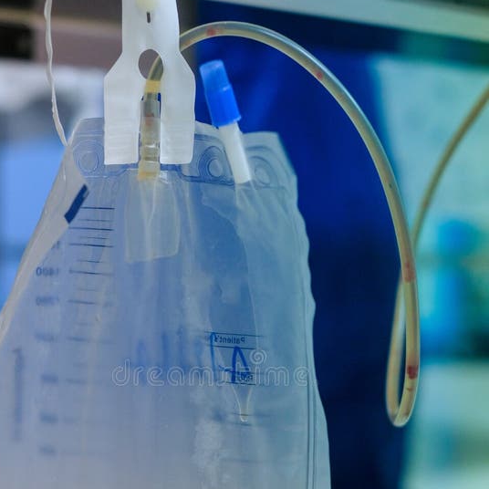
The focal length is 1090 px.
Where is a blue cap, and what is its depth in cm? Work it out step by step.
Pixel: (219, 94)
Edge pixels: (210, 62), (228, 123)
Size in pixels = sqrt((228 - 210)**2 + (123 - 62)**2) = 64 px
Actual size ~ 3.2 cm
Distance from the camera = focal length * actual size / size in pixels = 1090 * 3.2 / 64 = 54.5 cm
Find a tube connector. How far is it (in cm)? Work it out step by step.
Pixel: (225, 117)
Edge pixels: (210, 62), (244, 182)
Size in pixels = sqrt((244 - 210)**2 + (182 - 62)**2) = 125 px
Actual size ~ 6.3 cm
Distance from the camera = focal length * actual size / size in pixels = 1090 * 6.3 / 125 = 54.9 cm
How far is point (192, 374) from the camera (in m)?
0.576
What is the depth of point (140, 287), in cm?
57.4
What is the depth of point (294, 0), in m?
0.633
